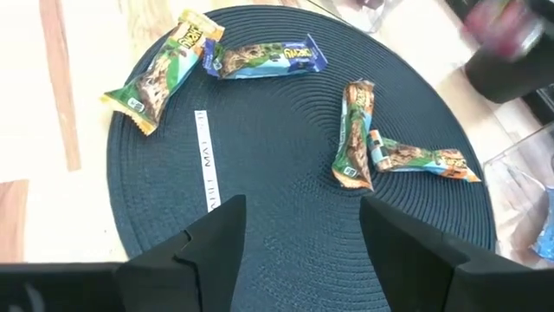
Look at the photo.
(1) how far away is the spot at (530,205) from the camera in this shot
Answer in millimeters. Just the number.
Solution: 325
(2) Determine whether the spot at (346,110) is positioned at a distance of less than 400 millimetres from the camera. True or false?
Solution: True
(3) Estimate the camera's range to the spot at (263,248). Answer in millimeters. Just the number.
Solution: 203
